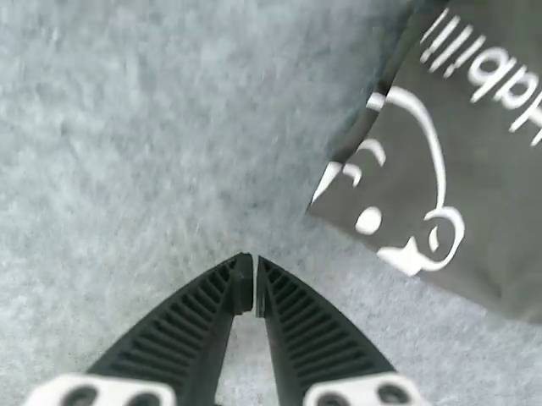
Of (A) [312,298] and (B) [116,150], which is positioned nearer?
(A) [312,298]

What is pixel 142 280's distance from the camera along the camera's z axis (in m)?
0.236

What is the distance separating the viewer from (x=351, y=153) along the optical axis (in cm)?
17.5

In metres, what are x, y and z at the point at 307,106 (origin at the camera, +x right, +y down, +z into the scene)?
(0.014, -0.049, 0.193)

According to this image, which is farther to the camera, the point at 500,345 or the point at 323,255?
the point at 500,345

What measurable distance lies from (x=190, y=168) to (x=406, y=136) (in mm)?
112

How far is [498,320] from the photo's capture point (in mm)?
247

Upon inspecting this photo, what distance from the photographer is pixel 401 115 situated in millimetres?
161

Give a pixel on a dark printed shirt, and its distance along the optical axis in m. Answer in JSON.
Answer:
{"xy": [474, 144], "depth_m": 0.165}

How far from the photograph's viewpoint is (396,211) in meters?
0.168

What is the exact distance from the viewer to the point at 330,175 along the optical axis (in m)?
0.180

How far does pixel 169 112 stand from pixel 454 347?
23.2 centimetres

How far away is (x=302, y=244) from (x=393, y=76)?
10.4 centimetres

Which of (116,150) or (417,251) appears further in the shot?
(116,150)

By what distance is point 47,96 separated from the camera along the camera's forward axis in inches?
7.58

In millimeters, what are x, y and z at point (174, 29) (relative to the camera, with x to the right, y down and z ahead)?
(-49, -82, 179)

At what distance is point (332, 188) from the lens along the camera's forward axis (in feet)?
0.559

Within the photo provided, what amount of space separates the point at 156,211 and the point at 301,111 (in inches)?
3.88
